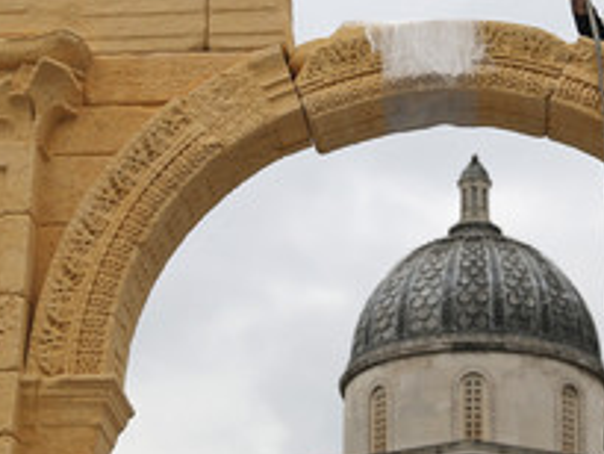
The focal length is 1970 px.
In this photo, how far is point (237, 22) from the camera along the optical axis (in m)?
10.0

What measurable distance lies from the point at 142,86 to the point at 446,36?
155 centimetres

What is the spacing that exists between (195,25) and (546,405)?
4124 centimetres

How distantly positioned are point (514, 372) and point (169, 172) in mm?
41206

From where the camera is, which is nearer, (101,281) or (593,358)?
(101,281)

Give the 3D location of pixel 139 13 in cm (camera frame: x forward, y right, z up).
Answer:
(1009, -83, 109)

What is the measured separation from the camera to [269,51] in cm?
988

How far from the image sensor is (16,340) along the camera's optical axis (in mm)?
9367

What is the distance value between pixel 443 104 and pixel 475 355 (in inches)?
1604

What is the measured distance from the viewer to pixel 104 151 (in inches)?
387

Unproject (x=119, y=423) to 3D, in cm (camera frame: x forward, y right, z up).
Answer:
(973, -89, -96)

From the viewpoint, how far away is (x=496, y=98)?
32.5 ft

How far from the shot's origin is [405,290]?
52.7 metres

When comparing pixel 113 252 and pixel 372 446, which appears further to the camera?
pixel 372 446

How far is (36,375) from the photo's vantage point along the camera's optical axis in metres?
9.37

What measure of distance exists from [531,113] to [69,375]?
2.65 meters

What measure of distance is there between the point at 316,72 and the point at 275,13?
16.0 inches

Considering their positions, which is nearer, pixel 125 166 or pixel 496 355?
pixel 125 166

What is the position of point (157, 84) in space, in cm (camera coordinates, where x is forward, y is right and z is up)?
(991, -72, 72)

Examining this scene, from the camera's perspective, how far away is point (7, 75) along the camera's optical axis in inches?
384

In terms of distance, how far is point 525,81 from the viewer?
9.78m
